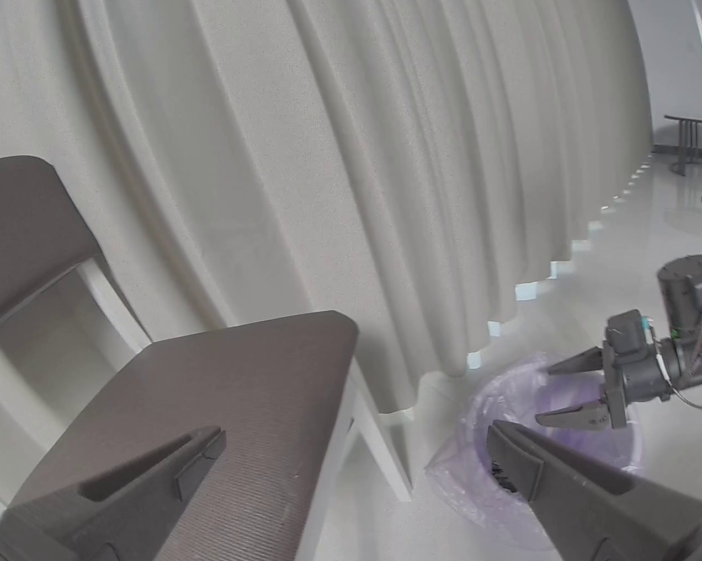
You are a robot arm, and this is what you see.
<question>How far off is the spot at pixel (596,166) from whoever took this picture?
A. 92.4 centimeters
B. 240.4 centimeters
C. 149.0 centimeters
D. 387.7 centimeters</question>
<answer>A</answer>
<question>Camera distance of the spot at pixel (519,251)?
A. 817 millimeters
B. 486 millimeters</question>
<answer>A</answer>
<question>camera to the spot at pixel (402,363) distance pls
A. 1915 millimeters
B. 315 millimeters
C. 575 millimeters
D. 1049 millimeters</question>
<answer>C</answer>
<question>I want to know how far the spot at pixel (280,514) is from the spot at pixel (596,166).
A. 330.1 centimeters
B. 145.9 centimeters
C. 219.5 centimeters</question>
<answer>B</answer>
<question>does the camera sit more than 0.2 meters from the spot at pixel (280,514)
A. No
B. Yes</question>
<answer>A</answer>
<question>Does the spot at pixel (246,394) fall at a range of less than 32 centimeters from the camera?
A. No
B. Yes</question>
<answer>B</answer>
